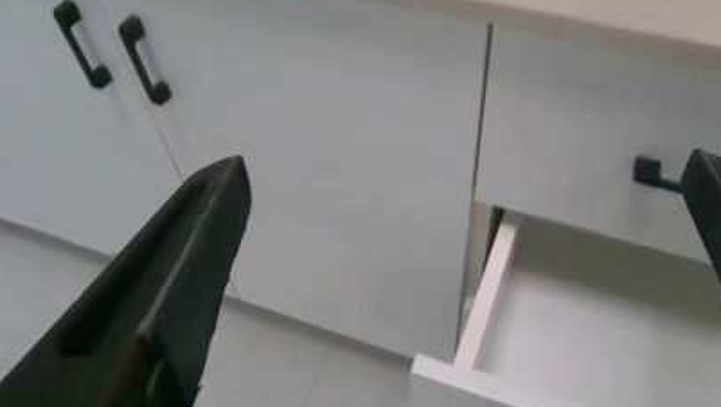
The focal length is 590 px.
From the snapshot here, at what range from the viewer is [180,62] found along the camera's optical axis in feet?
1.856

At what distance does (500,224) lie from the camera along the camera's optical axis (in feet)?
1.958

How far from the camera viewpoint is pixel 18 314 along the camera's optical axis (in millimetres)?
1072

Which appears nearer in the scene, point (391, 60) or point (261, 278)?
point (391, 60)

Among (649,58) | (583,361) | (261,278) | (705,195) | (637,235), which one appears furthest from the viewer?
(261,278)

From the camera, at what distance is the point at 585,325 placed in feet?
2.166

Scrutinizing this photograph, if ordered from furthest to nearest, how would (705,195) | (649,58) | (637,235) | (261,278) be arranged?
(261,278) → (637,235) → (649,58) → (705,195)

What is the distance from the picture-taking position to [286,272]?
0.811 meters

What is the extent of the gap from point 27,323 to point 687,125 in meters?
1.060

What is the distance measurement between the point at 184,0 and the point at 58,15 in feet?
0.462

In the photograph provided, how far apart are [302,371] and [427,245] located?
43.4cm

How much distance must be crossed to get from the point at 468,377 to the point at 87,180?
597 millimetres

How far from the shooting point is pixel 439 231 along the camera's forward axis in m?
0.609

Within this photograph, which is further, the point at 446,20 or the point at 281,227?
the point at 281,227

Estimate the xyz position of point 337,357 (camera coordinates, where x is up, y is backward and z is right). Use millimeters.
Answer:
(-250, -982, -37)

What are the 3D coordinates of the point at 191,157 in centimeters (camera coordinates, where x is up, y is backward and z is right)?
(5.2, -68.6, -18.7)

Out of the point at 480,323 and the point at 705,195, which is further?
the point at 480,323

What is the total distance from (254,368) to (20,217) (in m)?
0.448

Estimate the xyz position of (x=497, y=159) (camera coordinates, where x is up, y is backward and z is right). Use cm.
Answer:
(3.8, -49.8, 11.7)

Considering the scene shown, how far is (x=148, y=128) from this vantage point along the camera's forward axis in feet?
2.210

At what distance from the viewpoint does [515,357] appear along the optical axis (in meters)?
0.646

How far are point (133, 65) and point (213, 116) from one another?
0.083 meters

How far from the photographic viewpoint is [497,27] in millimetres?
396
